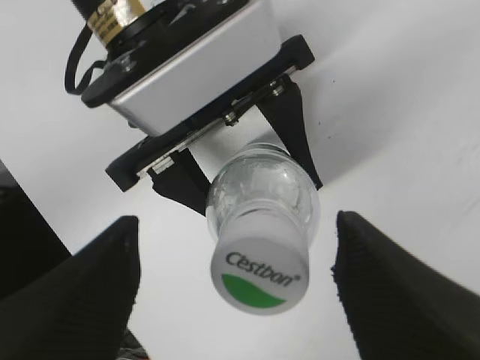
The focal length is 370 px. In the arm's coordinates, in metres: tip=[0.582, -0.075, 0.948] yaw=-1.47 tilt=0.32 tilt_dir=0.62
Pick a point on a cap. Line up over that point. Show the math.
Cap: at (258, 281)
Where the gripper would land: (238, 243)
Gap right in the picture: about 0.007 m
Gap up in the picture: about -0.010 m
Picture right, in the arm's axes = (cos(yaw), sin(yaw)) = (cos(-1.47), sin(-1.47)) = (0.101, -0.995)
Picture up, in the arm's axes = (-sin(yaw), cos(yaw)) = (0.995, 0.101)
Move = gap right * picture right + gap up * picture up = 0.007 * (0.101, -0.995) + (-0.010) * (0.995, 0.101) = (-0.009, -0.008) m
New position = tip + move = (0.582, -0.075) + (-0.009, -0.008) = (0.573, -0.083) m
Length of the move = sqrt((-0.009)^2 + (-0.008)^2) = 0.012 m
Already lined up (within 0.02 m)? 0.012 < 0.02, so yes
